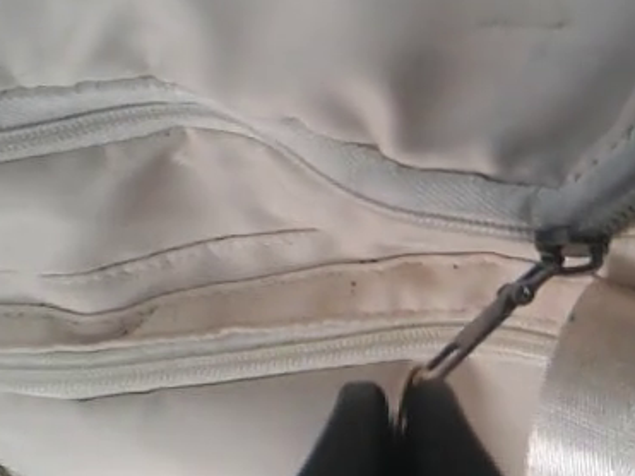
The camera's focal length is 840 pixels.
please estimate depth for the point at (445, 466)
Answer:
roughly 9.1 cm
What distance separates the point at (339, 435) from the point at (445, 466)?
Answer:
roughly 1.4 cm
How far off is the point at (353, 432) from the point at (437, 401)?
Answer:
roughly 1.3 cm
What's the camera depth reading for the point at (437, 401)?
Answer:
roughly 10.7 cm
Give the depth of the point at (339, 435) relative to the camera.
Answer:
roughly 10.0 cm
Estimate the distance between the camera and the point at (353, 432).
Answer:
roughly 10.0 cm
